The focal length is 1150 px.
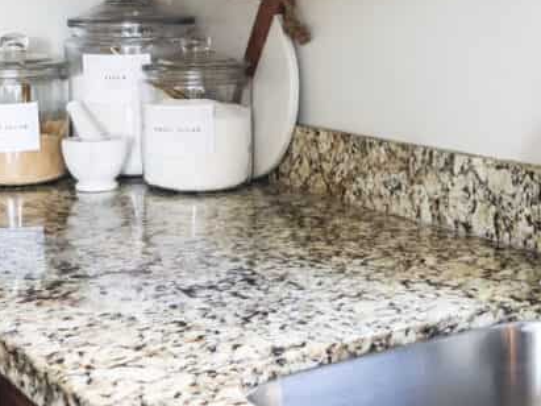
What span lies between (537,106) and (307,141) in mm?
514

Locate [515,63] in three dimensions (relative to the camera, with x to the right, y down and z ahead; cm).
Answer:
(30, -17, 138)

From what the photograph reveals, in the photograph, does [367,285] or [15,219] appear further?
[15,219]

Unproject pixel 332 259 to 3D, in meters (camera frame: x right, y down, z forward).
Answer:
(0.07, 0.07, 1.37)

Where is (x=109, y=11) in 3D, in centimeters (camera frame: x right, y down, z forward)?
(-27, -33, 196)

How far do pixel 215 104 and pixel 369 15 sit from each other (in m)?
0.30

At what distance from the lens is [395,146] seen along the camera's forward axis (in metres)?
1.59

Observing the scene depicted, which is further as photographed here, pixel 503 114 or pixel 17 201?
pixel 17 201

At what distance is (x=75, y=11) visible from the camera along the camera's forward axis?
81.4 inches

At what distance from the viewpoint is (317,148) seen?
1.77 m

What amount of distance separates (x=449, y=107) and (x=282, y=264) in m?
0.32

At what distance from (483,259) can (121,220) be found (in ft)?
1.79

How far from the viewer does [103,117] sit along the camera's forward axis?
6.23 feet

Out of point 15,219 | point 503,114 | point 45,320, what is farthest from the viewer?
point 15,219

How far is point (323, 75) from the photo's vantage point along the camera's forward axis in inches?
69.2

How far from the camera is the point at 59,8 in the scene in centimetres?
205

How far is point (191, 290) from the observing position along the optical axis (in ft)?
4.11

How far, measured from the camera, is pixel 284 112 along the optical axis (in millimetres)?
1812

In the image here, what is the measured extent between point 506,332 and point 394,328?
127 millimetres

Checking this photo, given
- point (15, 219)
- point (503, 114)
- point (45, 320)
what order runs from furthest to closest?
point (15, 219)
point (503, 114)
point (45, 320)

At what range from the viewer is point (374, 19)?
162cm

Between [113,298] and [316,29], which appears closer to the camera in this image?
[113,298]

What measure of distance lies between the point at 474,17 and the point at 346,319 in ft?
1.62
